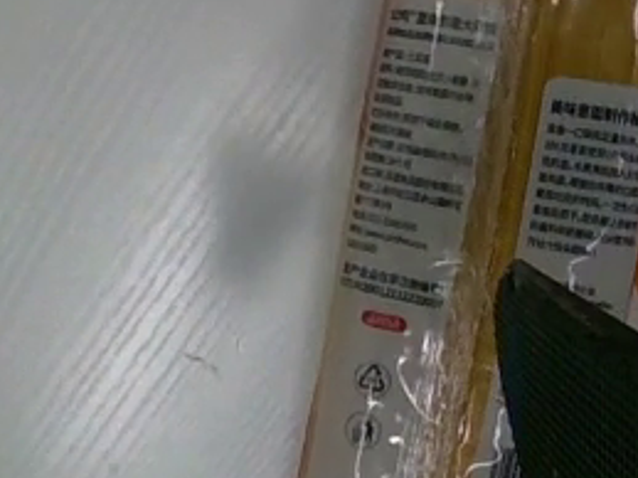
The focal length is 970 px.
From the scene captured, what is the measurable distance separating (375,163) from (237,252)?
0.178ft

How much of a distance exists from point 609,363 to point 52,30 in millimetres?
239

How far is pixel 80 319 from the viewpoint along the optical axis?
312 millimetres

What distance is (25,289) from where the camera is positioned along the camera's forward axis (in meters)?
0.31

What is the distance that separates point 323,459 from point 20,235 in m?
0.12

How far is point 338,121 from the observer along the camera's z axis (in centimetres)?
30.1

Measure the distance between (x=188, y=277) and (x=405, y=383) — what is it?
76 millimetres

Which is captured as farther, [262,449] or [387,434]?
[262,449]

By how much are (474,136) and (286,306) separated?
81 mm

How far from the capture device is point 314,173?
0.30 m

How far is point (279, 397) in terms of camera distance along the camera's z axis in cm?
31.2

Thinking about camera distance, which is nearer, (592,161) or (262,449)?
(592,161)

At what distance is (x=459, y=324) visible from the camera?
0.28 meters

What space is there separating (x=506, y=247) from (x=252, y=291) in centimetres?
8.1

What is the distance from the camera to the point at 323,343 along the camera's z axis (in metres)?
0.29

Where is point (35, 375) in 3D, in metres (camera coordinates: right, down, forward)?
(-0.093, 0.045, 0.315)

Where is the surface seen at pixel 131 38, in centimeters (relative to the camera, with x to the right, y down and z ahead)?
(-6.0, -6.4, 30.0)

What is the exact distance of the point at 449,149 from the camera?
0.910 feet

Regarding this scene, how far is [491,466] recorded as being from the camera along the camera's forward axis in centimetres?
28.2

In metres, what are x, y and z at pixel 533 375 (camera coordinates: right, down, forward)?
(0.029, 0.018, 0.135)

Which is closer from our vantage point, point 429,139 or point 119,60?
point 429,139
